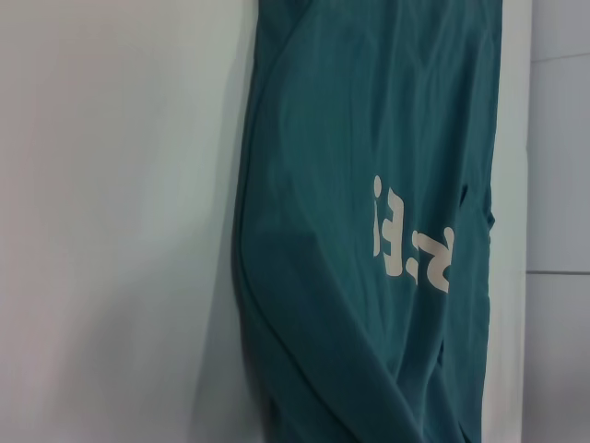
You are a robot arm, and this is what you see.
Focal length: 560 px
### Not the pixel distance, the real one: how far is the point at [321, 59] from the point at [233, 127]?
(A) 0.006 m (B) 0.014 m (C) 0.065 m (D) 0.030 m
C

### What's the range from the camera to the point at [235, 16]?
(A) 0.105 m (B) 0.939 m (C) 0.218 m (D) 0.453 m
C

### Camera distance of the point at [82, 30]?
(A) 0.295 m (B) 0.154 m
B

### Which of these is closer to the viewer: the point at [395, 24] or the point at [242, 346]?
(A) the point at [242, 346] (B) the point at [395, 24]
A

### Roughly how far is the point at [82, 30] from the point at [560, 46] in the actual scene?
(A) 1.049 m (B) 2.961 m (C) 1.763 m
A

